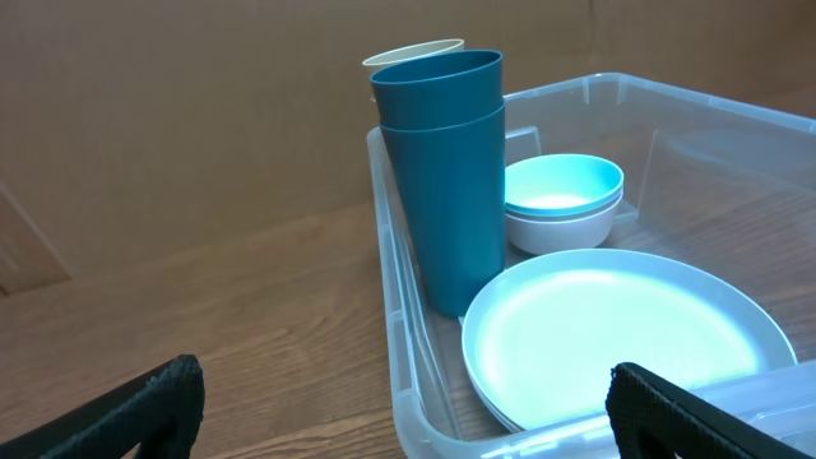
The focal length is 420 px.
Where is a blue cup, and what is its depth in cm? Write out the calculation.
Location: (437, 91)
Edge pixels: (377, 102), (500, 80)
Size in pixels = sqrt((500 - 377)^2 + (102 - 80)^2) = 125 px
Actual size ≈ 7.9 cm
Distance from the camera = focal length * actual size / size in pixels = 420 * 7.9 / 125 = 26.5 cm
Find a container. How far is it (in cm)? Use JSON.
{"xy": [715, 154], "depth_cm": 32.6}
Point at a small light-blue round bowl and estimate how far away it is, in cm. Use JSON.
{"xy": [565, 184], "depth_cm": 43.6}
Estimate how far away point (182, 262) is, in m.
0.57
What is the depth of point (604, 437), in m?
0.12
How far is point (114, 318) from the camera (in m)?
0.48
